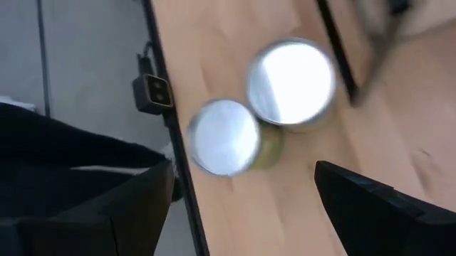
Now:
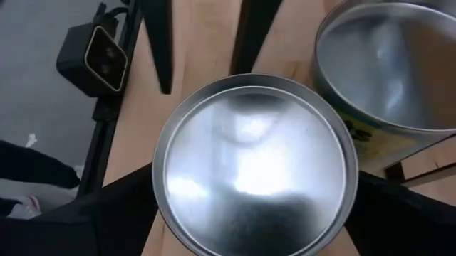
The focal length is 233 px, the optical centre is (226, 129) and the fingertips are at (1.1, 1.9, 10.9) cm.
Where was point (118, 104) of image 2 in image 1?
[175, 112]
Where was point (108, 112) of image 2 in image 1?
[172, 119]
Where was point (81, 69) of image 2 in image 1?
[149, 105]
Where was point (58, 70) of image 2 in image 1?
[138, 109]
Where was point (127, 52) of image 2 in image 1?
[164, 75]
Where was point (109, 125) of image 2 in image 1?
[176, 127]
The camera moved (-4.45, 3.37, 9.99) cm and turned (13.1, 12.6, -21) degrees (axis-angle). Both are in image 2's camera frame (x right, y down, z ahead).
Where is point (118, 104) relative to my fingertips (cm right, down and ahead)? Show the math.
Match in image 1: (175, 112)
Lens distortion: small
Without the rotation = (175, 112) rotated by (-13.1, -12.6, 21) degrees = (119, 137)
Disparity in y = 137 - 104 = 33 px
Pixels from centre = 137 - 129 = 8 px
Depth = (focal length · move down - pixels from centre · move ahead) / disparity = (233 · 3.37 - 8 · 9.99) / 33 = (785.21 - 79.92) / 33 = 705.29 / 33 = 21.4 cm
Right of the camera = (x - centre x) · depth / focal length = (118 - 226) · 21.4 / 233 = -9.9 cm
Down from the camera = (y - centre y) · depth / focal length = (104 - 129) · 21.4 / 233 = -2.3 cm
From the fingertips = (right, down, depth) - fingertips = (-9.9, -2.3, 21.4) - (1.1, 1.9, 10.9) = (-11.0, -4.2, 10.5) cm
Would closing now pinch that exact spot? no
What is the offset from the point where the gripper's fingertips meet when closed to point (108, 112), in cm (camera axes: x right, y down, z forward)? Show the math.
Match in image 1: (172, 119)
Lens distortion: small
Without the rotation = (172, 119) rotated by (-13.1, -12.6, 21) degrees = (112, 143)
Disparity in y = 143 - 112 = 31 px
Pixels from centre = 143 - 129 = 14 px
Depth = (focal length · move down - pixels from centre · move ahead) / disparity = (233 · 3.37 - 14 · 9.99) / 31 = (785.21 - 139.86) / 31 = 645.35 / 31 = 20.8 cm
Right of the camera = (x - centre x) · depth / focal length = (108 - 226) · 20.8 / 233 = -10.5 cm
Down from the camera = (y - centre y) · depth / focal length = (112 - 129) · 20.8 / 233 = -1.5 cm
From the fingertips = (right, down, depth) - fingertips = (-10.5, -1.5, 20.8) - (1.1, 1.9, 10.9) = (-11.6, -3.4, 9.9) cm
Would closing now pinch that exact spot? no
